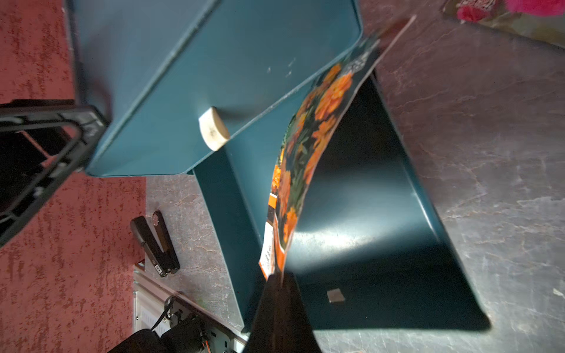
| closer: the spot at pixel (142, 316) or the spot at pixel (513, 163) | The spot at pixel (513, 163). |
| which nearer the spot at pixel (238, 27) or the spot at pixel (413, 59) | The spot at pixel (238, 27). |
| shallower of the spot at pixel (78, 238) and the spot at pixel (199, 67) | The spot at pixel (199, 67). |
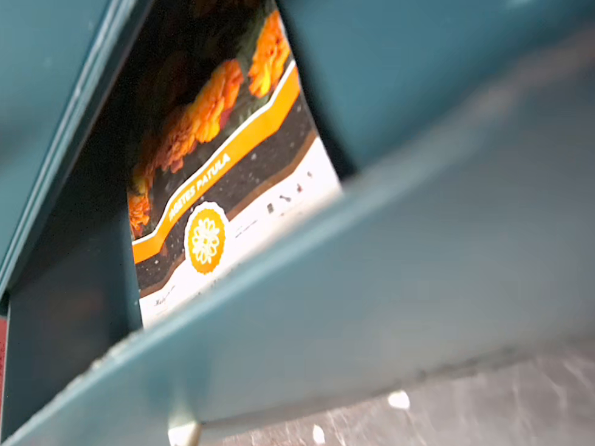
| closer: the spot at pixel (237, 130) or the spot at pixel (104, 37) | The spot at pixel (104, 37). |
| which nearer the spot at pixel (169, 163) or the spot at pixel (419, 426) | The spot at pixel (169, 163). |
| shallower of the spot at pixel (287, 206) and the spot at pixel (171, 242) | The spot at pixel (287, 206). |
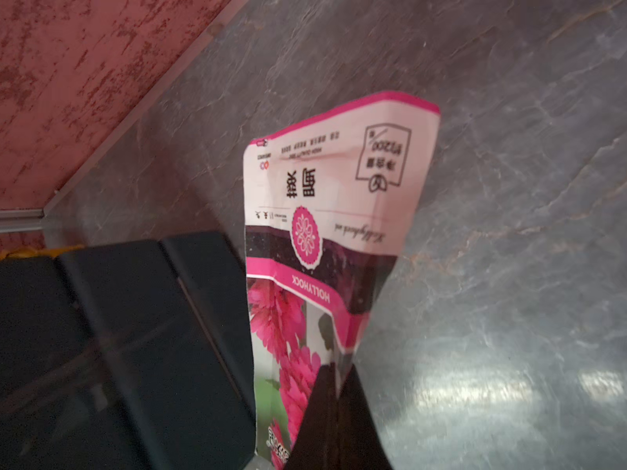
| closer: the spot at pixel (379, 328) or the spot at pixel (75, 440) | The spot at pixel (75, 440). |
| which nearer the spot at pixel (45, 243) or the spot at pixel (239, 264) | The spot at pixel (239, 264). |
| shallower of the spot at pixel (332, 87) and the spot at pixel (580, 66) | The spot at pixel (580, 66). |
